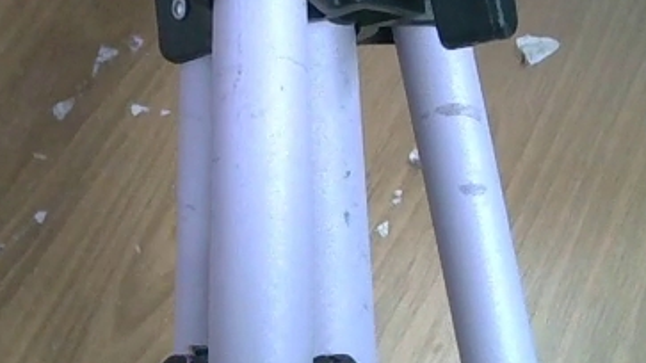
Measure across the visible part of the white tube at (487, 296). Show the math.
Physical size ~ 1.2 cm
Opposite edges: (451, 304), (522, 290)
Apparent size = sqrt((522 - 451)**2 + (304 - 290)**2) = 72 px
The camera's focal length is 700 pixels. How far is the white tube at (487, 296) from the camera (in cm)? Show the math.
Distance from the camera = focal length * physical size / apparent size = 700 * 1.2 / 72 = 11.7 cm
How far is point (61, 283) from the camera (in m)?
0.228
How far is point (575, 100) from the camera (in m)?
0.271
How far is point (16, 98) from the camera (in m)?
0.244
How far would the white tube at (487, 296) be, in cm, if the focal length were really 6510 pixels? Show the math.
Distance from the camera = focal length * physical size / apparent size = 6510 * 1.2 / 72 = 108.5 cm
